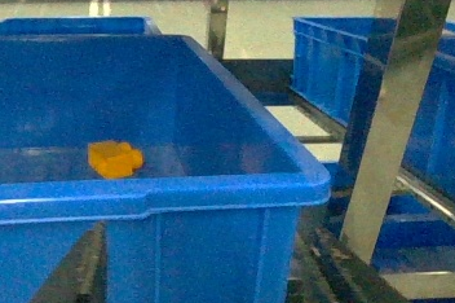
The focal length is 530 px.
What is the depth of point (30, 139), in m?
0.766
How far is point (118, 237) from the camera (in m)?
0.308
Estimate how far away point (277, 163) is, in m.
0.361
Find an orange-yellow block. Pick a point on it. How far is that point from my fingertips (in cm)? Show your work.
Where the fingertips would meet: pixel (198, 251), depth ~ 10.0 cm
Orange-yellow block: pixel (115, 159), depth ~ 67.7 cm
Forward = object depth - fingertip depth = 67.7 - 10.0 = 57.7 cm
Right of the fingertips ~ -5.6 cm
Down from the fingertips ~ 1.2 cm
Total distance = sqrt(forward**2 + right**2 + down**2) = sqrt(57.7**2 + (-5.6)**2 + 1.2**2) = 58.0 cm
